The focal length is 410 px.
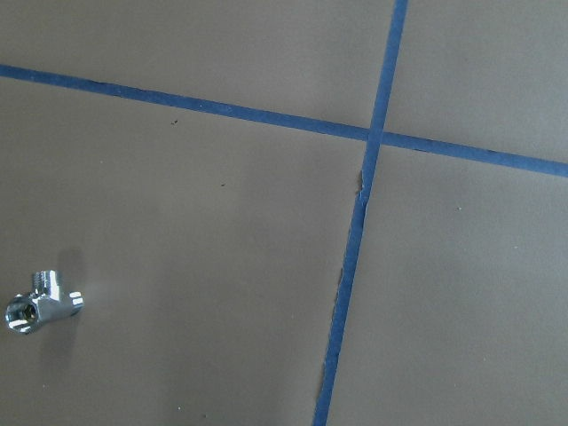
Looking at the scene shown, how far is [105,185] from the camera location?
0.334 metres

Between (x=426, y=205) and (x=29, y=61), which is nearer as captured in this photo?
(x=426, y=205)

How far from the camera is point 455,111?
32.0 centimetres

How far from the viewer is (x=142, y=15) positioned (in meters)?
0.343

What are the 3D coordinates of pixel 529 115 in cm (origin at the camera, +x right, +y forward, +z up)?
(18.9, 31.7, 7.4)

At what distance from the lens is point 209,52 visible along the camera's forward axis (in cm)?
33.6

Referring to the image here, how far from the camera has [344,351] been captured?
0.313 meters

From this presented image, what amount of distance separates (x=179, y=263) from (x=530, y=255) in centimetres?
26.9

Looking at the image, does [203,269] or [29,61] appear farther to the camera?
[29,61]

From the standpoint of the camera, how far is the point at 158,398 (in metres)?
0.319

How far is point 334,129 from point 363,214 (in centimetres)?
7.1

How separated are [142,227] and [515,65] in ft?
1.053

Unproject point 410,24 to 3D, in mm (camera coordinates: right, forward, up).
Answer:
(100, 327, 150)

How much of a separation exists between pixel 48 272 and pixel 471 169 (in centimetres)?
32.6

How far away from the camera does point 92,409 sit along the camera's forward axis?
322 millimetres

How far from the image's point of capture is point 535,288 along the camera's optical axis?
30.8cm

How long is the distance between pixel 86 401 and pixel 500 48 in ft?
1.405

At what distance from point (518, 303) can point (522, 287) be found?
12 millimetres

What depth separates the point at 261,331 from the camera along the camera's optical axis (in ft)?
1.043

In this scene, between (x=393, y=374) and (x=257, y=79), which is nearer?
(x=393, y=374)

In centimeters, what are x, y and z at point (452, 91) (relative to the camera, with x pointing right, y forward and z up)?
(13.1, 32.2, 9.4)
